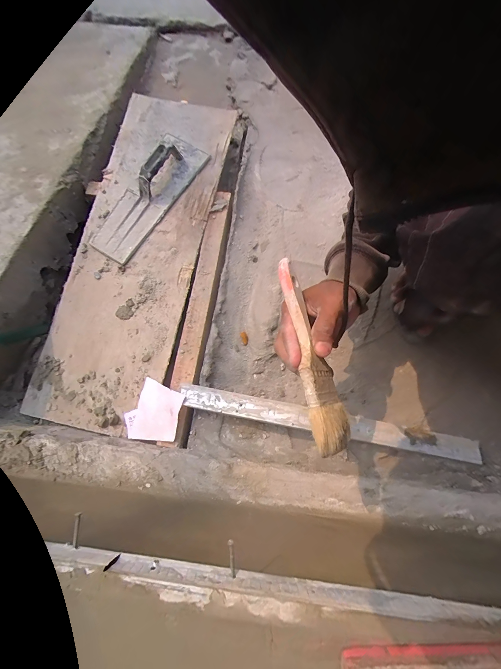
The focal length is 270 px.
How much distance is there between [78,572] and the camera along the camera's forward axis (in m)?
0.188

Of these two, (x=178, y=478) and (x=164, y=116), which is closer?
(x=178, y=478)

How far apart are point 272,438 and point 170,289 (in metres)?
0.326

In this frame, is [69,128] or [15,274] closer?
[15,274]

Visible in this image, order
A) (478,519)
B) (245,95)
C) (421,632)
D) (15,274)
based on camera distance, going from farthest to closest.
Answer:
(245,95) → (15,274) → (478,519) → (421,632)

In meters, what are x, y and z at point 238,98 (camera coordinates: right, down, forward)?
(-0.031, -0.598, 0.686)

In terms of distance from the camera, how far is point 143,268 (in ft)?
1.730

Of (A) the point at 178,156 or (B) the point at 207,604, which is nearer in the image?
(B) the point at 207,604

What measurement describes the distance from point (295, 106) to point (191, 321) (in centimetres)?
61.0

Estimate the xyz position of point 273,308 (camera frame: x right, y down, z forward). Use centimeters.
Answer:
(4.1, -4.6, 48.4)

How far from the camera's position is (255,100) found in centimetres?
68.5

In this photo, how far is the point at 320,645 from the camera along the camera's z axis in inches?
6.88

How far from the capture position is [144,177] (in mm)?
518

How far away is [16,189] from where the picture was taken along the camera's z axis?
1.698 ft

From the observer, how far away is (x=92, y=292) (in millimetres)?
525

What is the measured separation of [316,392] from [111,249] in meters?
0.490

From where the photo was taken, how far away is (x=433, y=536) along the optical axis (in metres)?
0.344

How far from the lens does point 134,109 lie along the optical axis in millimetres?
624

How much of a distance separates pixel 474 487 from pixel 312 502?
0.239 m

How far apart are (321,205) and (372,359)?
33.3 centimetres

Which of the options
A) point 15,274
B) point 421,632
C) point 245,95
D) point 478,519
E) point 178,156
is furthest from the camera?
point 245,95

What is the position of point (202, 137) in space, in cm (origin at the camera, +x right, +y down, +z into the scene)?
(-10.4, -42.8, 58.9)

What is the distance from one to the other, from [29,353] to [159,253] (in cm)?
31.7
